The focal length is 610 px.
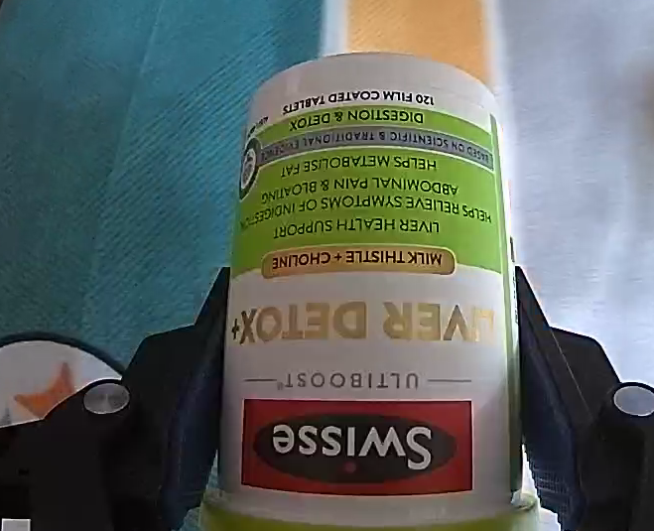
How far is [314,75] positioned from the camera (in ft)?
0.314

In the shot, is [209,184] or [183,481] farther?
[209,184]

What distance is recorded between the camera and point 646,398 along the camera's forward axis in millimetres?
77

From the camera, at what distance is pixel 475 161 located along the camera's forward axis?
3.69 inches

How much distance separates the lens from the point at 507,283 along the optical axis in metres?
0.093

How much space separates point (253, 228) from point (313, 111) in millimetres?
21

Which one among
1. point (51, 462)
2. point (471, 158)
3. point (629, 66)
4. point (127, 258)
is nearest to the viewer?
point (51, 462)

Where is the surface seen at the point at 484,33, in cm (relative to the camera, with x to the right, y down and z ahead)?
(5.0, -7.3, 17.8)

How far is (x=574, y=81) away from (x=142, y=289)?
0.470 feet

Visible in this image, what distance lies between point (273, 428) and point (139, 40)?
13.1 centimetres

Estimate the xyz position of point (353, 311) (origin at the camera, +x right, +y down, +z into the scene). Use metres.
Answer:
(0.004, 0.006, 0.084)

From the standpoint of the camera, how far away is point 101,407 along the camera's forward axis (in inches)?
3.19

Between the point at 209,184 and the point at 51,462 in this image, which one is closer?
the point at 51,462

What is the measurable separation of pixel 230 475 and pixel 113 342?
7.1cm

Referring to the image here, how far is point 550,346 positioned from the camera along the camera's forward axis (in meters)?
0.092

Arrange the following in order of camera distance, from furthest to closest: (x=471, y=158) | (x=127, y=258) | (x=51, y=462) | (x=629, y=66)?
(x=629, y=66), (x=127, y=258), (x=471, y=158), (x=51, y=462)

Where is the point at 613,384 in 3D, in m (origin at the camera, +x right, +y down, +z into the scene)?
(0.042, 0.020, 0.084)

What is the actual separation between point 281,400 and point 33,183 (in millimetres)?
109

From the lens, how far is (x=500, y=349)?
0.088 m

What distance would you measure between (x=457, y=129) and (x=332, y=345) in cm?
3.9

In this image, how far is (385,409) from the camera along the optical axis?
0.080 m

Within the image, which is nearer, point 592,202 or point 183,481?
point 183,481

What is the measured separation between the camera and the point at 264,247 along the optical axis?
0.092m
